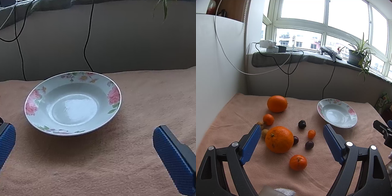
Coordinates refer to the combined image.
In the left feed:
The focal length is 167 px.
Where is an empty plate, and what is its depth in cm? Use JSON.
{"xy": [39, 96], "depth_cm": 32.8}
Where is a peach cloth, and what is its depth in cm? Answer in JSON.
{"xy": [96, 178], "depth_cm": 19.2}
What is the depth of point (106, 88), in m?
0.326
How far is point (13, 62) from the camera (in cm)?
56.3
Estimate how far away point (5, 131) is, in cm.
9.5
